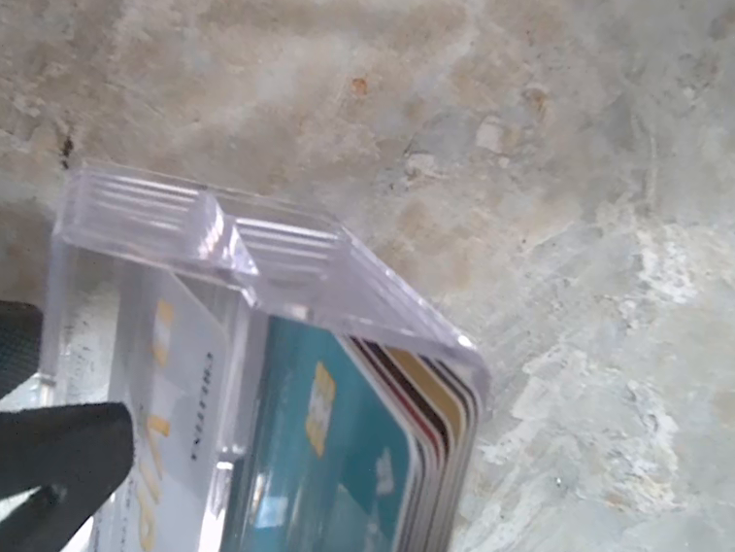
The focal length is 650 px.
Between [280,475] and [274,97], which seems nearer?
[280,475]

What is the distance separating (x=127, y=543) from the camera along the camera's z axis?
0.14 metres

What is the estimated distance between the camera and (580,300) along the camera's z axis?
0.15m

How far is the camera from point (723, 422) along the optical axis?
0.532 feet

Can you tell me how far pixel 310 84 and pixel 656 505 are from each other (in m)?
0.13

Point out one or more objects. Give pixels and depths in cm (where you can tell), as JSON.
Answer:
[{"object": "whitish card", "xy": [172, 414], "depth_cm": 12.0}, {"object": "teal card", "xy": [353, 484], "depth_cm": 8.7}, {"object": "clear acrylic stand", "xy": [182, 231]}]

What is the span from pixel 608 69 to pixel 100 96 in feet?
0.37

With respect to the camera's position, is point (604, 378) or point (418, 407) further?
point (604, 378)

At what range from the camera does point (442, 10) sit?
0.14 meters

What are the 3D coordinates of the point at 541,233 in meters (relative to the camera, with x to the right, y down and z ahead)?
(0.040, -0.009, 0.150)

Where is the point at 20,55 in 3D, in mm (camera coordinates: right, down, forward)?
(-75, -45, 139)

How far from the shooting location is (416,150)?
0.14 meters

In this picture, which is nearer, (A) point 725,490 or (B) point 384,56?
(B) point 384,56

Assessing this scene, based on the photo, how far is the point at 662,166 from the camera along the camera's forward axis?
14.6 cm

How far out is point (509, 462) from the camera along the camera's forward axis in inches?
6.48

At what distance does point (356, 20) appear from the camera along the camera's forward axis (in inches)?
5.43

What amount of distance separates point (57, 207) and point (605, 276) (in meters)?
0.13

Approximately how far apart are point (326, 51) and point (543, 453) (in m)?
0.10
